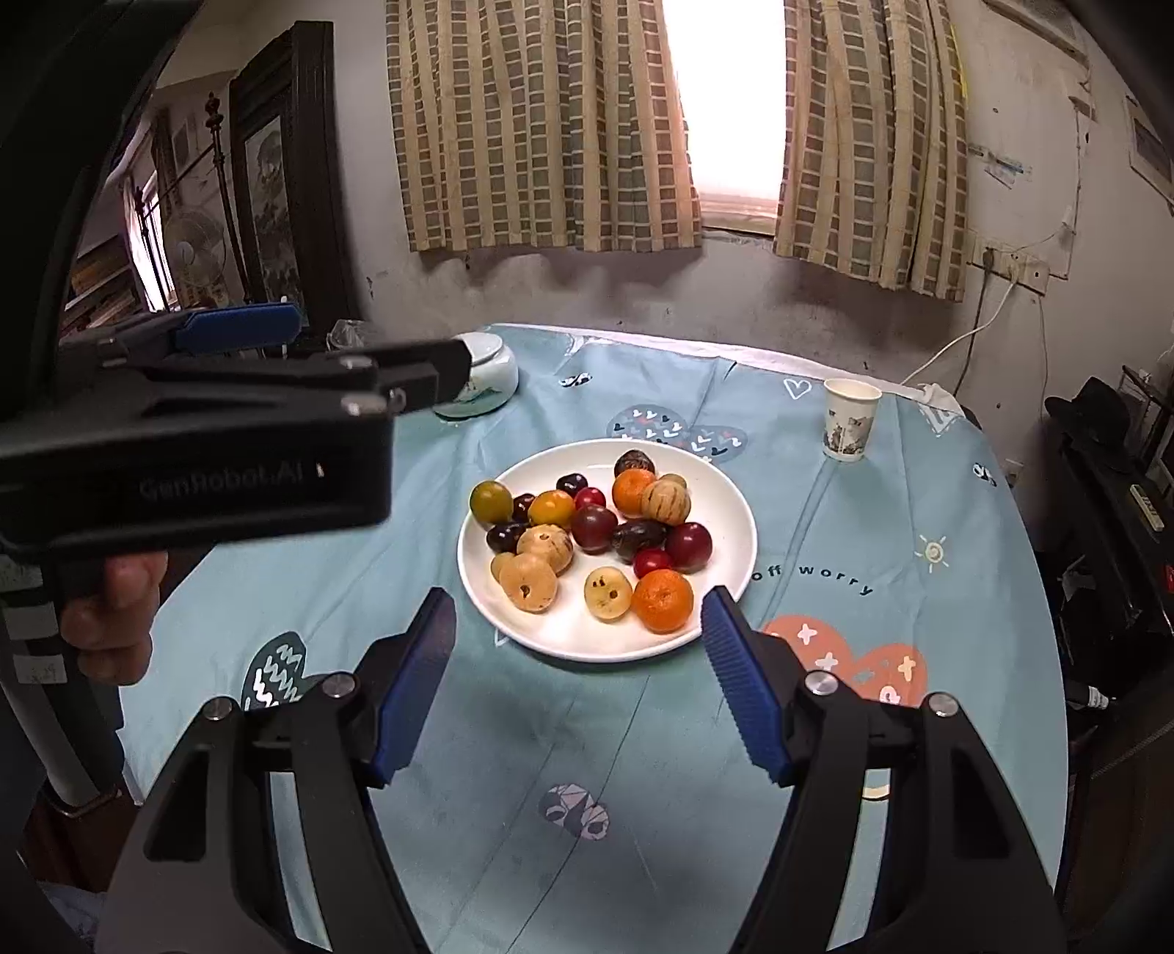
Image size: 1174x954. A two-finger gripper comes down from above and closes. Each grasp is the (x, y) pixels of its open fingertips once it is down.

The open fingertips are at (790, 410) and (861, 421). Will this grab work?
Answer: No

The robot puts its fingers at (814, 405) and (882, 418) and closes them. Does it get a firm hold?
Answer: Yes

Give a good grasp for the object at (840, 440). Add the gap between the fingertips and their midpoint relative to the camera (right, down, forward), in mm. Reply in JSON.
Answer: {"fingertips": [[812, 396], [881, 421]], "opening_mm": 90, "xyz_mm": [309, -82, 456]}

